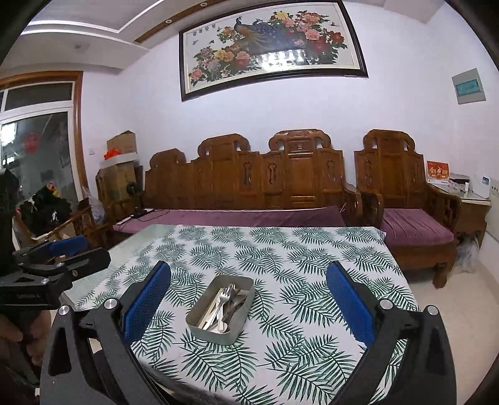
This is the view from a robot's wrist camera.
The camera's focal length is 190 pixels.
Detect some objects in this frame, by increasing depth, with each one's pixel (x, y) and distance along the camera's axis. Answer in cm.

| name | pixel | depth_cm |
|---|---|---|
| leaf print tablecloth | [295, 345] | 34.2 |
| gray plastic tray | [236, 324] | 38.4 |
| silver fork | [225, 296] | 49.6 |
| purple seat cushion | [330, 216] | 128.8 |
| wooden sofa | [301, 169] | 151.7 |
| white plastic bag | [98, 211] | 162.6 |
| cardboard box | [114, 179] | 178.2 |
| cardboard box | [125, 141] | 193.3 |

